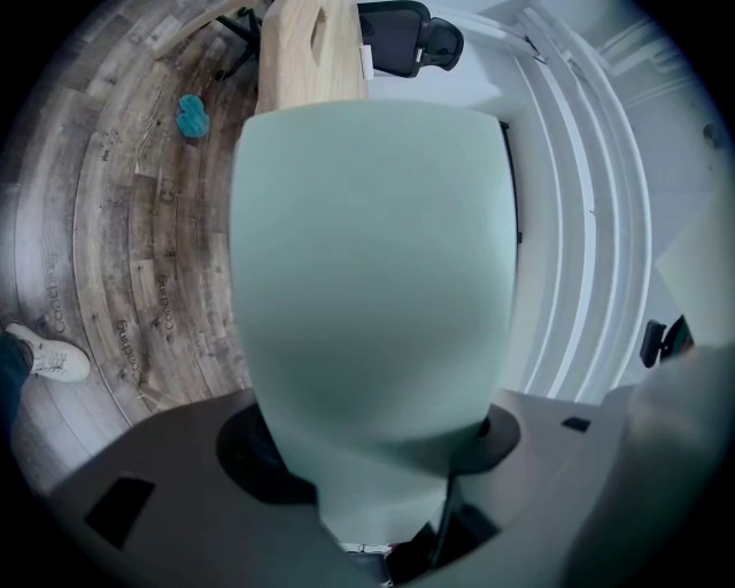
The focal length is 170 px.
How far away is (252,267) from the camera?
0.05m

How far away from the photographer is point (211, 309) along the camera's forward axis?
2.215 feet

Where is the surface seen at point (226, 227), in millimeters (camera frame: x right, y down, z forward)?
(-753, -349, 732)

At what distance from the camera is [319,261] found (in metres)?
0.05

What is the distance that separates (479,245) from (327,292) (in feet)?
0.16

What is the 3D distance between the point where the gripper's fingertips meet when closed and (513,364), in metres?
1.45

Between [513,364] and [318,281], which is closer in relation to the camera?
[318,281]

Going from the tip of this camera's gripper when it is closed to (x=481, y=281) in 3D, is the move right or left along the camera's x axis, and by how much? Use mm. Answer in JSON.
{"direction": "right", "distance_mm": 28}

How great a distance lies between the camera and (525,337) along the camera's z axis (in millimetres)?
919

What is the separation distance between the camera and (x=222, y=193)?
2.147ft

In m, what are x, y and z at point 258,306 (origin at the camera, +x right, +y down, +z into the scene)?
(-0.035, 0.004, 0.049)

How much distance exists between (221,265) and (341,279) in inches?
40.26

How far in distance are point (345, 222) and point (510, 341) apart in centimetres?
152.9

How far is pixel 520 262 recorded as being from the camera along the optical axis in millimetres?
990

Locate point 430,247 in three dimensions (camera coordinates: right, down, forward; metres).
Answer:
(0.018, -0.013, 0.047)

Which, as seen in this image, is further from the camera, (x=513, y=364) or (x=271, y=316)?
(x=513, y=364)

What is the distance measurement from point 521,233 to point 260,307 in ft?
4.90

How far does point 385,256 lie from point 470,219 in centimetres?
2.9

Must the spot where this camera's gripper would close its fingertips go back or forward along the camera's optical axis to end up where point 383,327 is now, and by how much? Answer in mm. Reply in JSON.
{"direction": "back", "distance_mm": 59}

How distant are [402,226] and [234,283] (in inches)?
2.19

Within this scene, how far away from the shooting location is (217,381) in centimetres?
66.2

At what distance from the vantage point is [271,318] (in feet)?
0.16

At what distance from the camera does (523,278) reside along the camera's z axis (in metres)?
0.97

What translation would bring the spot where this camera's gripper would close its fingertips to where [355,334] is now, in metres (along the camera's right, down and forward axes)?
(-0.012, -0.041, -0.059)
